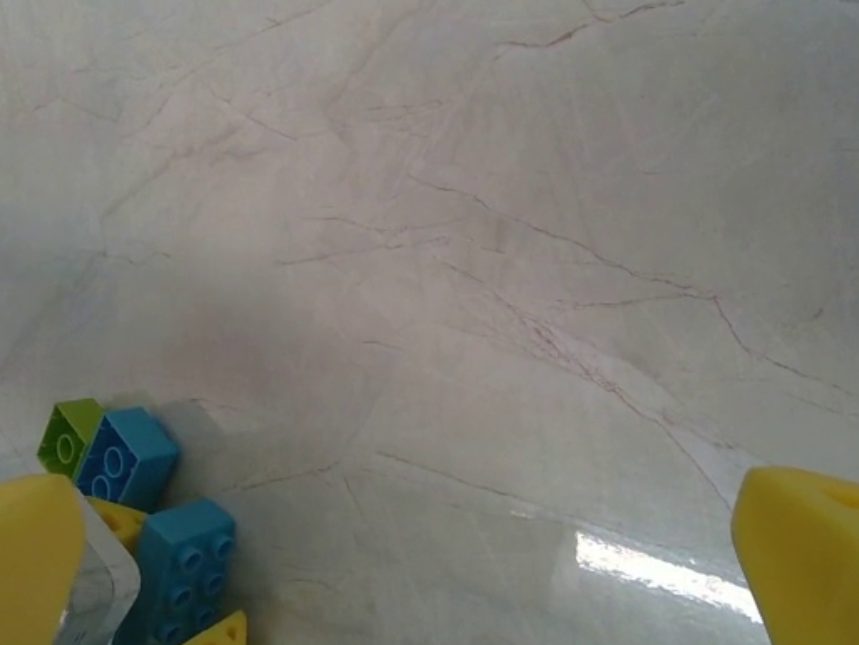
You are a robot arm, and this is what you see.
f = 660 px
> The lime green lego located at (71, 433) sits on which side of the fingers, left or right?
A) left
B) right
A)
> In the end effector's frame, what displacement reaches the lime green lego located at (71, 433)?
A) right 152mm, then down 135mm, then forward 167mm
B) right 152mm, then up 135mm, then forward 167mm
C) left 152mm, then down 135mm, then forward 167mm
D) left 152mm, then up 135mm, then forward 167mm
C)
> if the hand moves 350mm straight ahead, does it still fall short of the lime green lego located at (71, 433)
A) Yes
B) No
B)
